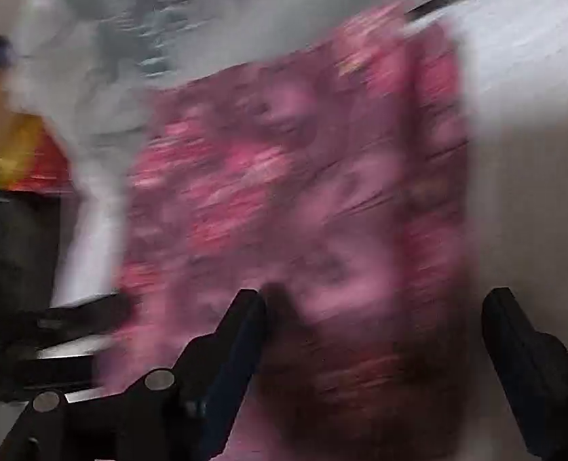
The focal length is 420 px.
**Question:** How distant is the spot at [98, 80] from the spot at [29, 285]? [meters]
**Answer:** approx. 0.570m

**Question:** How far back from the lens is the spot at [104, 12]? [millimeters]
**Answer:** approx. 226mm

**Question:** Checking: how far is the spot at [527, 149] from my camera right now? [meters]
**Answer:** approx. 0.109m

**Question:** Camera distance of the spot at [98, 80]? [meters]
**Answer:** approx. 0.281m

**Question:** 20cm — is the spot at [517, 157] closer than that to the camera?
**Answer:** yes

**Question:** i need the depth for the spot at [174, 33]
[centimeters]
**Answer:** approx. 21.2cm

